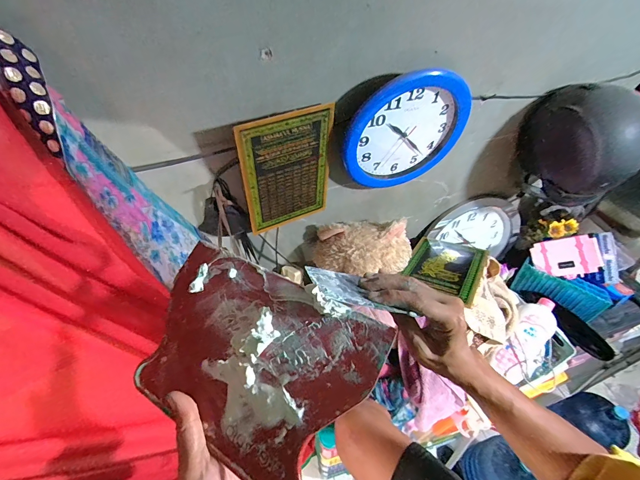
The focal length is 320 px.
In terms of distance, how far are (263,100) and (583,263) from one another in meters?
1.030

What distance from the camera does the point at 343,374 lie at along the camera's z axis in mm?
236

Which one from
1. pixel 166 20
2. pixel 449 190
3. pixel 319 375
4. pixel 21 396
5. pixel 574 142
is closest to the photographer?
pixel 319 375

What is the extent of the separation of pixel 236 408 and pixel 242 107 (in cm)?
50.8

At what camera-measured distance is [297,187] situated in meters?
0.725

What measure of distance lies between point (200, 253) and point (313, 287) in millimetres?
126

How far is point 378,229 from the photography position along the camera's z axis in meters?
0.815

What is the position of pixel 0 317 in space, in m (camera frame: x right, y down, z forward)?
(-0.289, 0.070, 0.288)

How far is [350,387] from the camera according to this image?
0.230 m

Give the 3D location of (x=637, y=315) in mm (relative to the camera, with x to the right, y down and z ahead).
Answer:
(1042, 247, 1043)

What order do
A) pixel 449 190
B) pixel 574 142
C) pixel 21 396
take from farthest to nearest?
pixel 449 190
pixel 574 142
pixel 21 396

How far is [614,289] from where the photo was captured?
103.6 centimetres

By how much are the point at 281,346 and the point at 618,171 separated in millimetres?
921

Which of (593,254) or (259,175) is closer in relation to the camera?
(259,175)

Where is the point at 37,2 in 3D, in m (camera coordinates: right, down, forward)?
(-0.369, -0.310, 0.415)

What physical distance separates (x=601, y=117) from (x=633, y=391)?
220.8 centimetres

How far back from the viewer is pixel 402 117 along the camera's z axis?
65.8cm

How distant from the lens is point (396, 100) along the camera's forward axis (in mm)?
620

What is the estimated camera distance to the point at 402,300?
28.9 centimetres

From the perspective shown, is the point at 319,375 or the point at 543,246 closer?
the point at 319,375

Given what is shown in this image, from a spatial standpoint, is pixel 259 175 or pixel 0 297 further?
pixel 259 175

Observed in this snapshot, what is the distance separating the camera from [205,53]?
50.7 cm

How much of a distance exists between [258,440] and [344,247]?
2.020 ft
